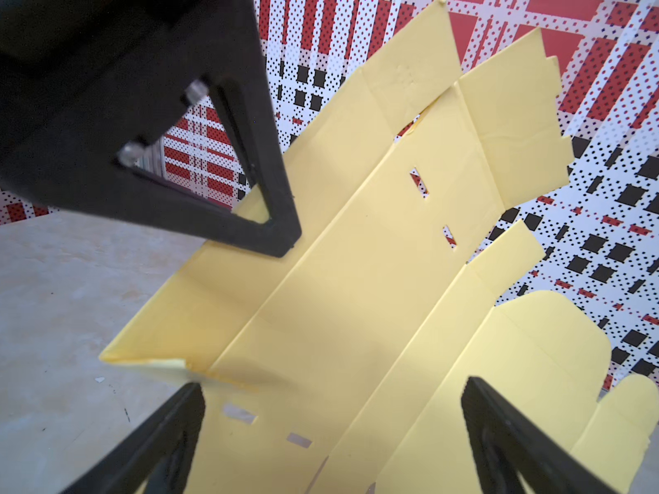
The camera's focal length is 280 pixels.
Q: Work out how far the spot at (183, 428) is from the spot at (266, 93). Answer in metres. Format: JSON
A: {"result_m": 0.101}
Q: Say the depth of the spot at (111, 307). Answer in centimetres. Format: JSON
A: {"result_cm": 32.6}
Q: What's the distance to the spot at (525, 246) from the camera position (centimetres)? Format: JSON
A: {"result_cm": 19.1}
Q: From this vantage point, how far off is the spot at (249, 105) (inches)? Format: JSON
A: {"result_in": 3.1}
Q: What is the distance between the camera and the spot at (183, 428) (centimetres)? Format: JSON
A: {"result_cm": 9.0}
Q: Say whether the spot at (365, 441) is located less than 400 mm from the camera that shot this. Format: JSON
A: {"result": true}
